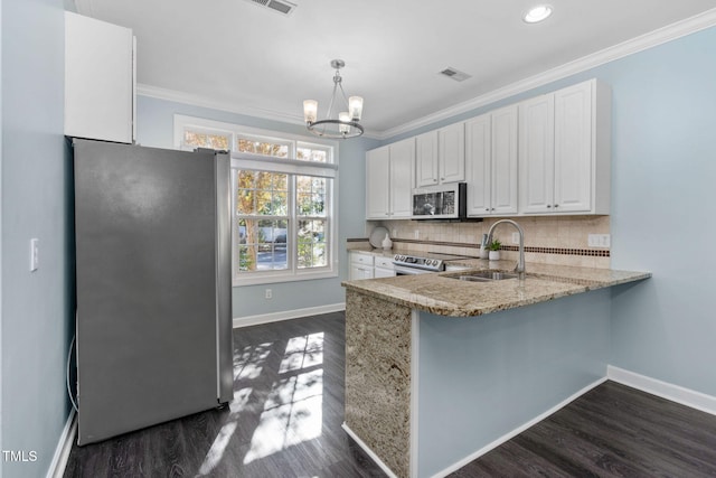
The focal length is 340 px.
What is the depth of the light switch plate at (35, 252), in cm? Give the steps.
Opposite edges: (34, 237), (34, 271)
Real span ≈ 13.9 cm
Apparent span = 271 - 237 = 34 px
Depth = focal length * real span / apparent span = 340 * 13.9 / 34 = 139.0 cm
